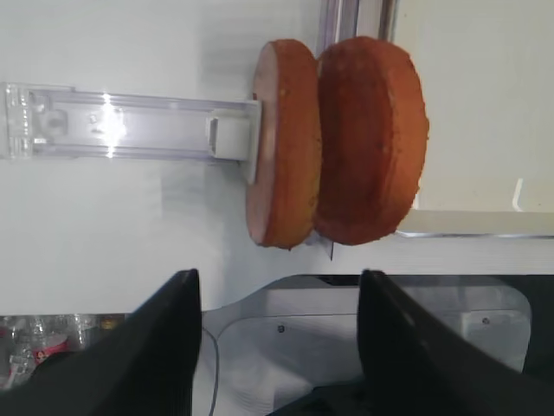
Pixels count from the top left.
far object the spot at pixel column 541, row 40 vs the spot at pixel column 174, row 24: spot at pixel column 541, row 40
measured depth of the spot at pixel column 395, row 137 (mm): 158
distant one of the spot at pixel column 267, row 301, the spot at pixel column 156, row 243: spot at pixel column 267, row 301
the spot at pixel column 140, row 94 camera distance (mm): 229
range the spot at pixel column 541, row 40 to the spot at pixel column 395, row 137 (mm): 172
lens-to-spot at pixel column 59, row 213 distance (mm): 236
